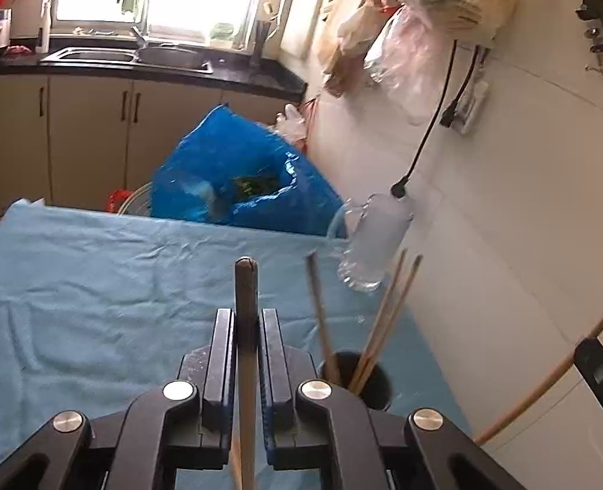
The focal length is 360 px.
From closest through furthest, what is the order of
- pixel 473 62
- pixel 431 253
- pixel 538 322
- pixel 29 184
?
pixel 538 322
pixel 473 62
pixel 431 253
pixel 29 184

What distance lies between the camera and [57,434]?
5.6 centimetres

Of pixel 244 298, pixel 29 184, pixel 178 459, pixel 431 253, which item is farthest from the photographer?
pixel 29 184

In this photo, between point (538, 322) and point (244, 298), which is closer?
point (244, 298)

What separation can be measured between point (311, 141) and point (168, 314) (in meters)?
1.051

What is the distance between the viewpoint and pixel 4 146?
1146mm

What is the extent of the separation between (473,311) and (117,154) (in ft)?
4.702

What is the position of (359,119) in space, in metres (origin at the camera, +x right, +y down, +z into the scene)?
(0.180, -0.371, 1.023)

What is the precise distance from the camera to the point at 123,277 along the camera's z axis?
46.5cm

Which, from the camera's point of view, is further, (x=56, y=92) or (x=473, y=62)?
(x=56, y=92)

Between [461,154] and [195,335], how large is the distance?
1.912 ft

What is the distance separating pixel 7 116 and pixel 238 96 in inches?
40.56

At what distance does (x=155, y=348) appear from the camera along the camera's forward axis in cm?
39.6

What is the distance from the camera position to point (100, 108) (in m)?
1.217

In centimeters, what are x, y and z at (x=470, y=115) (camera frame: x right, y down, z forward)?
(33.6, -24.3, 61.2)

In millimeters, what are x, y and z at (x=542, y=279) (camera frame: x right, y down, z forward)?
(384, 58, 475)

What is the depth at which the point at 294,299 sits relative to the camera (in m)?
0.548

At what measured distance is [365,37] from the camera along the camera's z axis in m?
0.855

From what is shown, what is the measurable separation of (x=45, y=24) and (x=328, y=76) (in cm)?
137.2

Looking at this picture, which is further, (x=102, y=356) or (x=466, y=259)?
(x=466, y=259)

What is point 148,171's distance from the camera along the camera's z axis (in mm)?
1452

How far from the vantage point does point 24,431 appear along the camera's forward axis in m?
0.243

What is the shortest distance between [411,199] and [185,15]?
5.375 feet
